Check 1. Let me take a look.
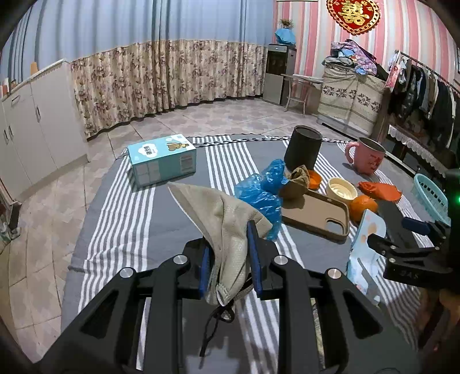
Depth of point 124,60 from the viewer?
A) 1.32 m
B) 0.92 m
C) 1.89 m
A)
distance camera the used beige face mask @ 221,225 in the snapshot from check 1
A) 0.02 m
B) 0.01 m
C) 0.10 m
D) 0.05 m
C)
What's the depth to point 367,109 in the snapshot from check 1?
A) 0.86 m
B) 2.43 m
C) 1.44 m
C)
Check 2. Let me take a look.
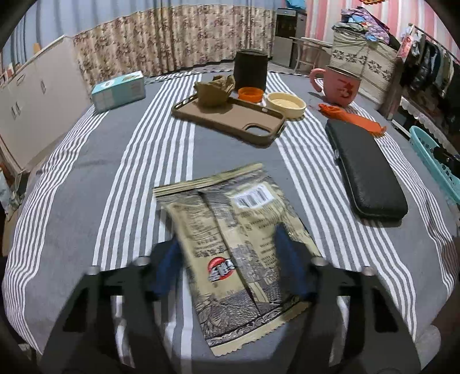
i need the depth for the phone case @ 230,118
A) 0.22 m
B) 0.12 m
A)
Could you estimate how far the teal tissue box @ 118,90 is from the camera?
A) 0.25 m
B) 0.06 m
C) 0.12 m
A)
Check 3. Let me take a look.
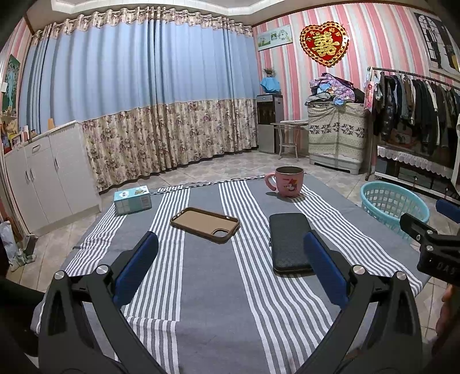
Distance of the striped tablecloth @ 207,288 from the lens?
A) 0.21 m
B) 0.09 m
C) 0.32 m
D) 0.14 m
A)
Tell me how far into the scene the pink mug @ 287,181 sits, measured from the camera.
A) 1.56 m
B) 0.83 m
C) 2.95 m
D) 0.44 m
D)
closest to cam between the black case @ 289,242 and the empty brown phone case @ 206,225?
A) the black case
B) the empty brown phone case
A)
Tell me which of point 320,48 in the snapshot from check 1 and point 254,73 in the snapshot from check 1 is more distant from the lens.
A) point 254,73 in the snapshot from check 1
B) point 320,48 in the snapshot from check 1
A)
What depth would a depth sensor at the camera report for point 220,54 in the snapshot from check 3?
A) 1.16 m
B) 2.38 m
B)
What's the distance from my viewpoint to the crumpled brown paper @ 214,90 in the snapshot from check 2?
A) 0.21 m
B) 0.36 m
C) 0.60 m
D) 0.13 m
A)
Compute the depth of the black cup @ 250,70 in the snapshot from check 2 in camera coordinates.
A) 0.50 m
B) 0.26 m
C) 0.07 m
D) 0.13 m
B)
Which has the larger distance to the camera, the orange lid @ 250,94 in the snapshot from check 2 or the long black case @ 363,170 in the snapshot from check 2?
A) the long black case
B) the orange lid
B)
